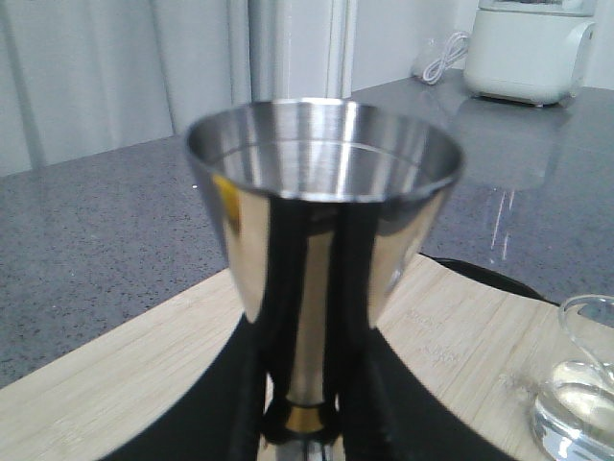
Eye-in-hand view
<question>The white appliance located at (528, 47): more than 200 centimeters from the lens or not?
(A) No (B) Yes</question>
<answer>A</answer>
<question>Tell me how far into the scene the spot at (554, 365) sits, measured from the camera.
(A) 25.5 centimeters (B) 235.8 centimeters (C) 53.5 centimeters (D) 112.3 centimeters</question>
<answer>A</answer>
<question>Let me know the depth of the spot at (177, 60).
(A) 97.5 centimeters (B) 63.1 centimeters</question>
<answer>B</answer>
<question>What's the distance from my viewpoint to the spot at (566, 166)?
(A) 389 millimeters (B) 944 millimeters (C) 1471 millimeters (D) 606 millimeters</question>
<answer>D</answer>
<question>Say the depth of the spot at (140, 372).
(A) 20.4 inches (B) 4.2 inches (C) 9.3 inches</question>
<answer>C</answer>
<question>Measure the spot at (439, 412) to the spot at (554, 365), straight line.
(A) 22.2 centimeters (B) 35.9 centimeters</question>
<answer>A</answer>
